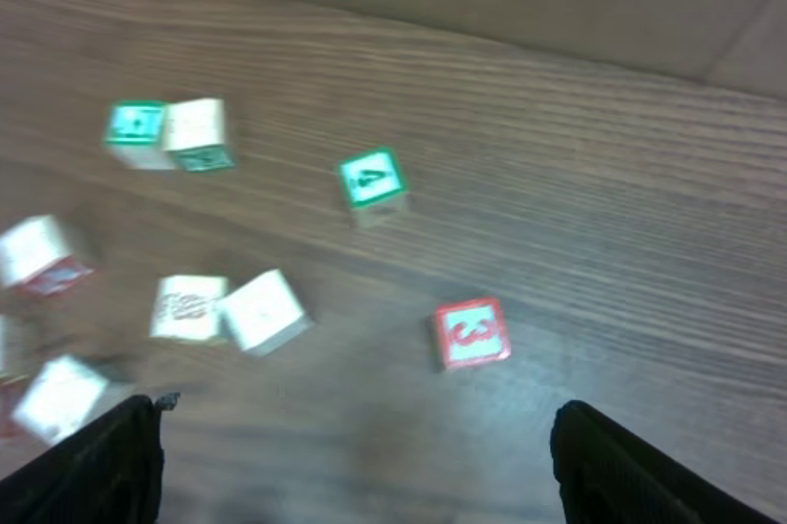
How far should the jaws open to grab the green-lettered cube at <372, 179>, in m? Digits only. 0.031
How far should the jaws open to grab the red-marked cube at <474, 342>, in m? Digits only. 0.032
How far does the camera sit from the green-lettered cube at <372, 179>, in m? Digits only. 0.267
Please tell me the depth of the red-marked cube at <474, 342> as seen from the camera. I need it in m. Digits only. 0.235
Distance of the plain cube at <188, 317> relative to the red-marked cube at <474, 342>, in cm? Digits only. 14.0
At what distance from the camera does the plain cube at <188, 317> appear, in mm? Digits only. 254
